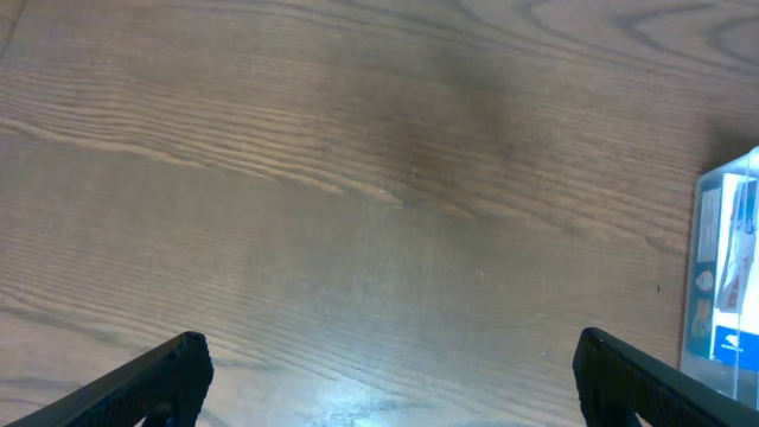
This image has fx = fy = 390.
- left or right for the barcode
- right
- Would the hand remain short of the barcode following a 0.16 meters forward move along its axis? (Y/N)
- Y
